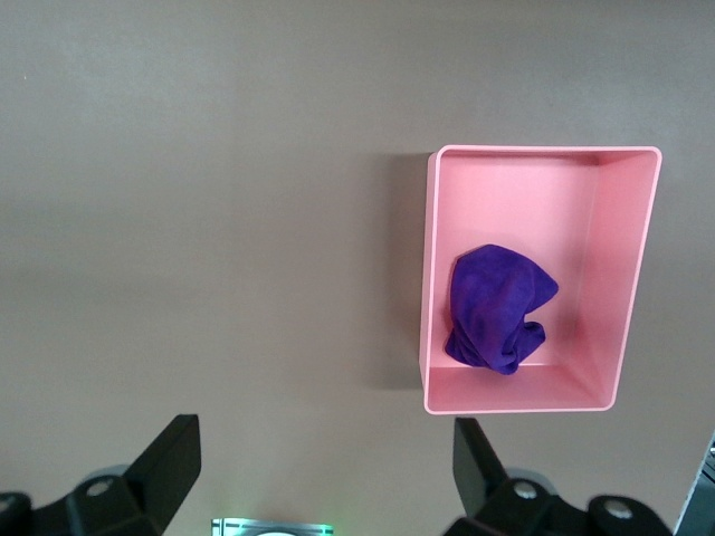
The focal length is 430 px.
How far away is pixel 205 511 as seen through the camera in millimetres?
694

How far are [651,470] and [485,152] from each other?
598mm

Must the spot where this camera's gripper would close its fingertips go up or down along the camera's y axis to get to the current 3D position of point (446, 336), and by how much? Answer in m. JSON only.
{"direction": "down", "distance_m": 0.036}

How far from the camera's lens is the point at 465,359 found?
616 millimetres

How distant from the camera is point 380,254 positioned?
0.582m

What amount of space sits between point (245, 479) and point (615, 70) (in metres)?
0.774

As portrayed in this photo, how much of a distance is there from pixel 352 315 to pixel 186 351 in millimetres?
243

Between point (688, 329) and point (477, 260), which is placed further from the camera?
point (688, 329)

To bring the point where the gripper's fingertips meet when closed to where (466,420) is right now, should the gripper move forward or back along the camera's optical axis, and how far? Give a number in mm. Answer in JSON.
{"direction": "back", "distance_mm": 21}

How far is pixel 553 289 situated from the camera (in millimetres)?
573

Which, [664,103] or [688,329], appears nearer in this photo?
[664,103]

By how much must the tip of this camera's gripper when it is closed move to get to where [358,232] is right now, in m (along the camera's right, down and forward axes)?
(0.008, -0.109, 0.409)

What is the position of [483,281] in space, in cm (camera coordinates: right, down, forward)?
(16.1, 1.6, 56.5)

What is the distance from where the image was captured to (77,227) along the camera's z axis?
55.7cm

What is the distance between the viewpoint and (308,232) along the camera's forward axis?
0.570m

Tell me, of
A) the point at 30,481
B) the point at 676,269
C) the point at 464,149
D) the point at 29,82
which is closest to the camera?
the point at 464,149

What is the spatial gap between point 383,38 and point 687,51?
14.58 inches

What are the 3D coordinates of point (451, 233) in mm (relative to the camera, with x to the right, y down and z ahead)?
(122, -48, 577)

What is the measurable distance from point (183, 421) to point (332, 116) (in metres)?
0.457

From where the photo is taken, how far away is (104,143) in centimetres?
52.9

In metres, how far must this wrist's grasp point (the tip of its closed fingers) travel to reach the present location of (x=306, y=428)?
0.528

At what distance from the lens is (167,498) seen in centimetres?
12.4

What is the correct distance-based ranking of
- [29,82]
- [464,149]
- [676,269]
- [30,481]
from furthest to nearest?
1. [30,481]
2. [676,269]
3. [29,82]
4. [464,149]

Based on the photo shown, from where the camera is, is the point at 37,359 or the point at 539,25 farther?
the point at 37,359

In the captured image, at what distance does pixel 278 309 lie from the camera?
59.9 cm

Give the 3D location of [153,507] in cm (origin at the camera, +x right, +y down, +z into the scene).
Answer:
(-5.6, 6.5, 11.7)

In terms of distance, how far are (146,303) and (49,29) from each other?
13.50 inches
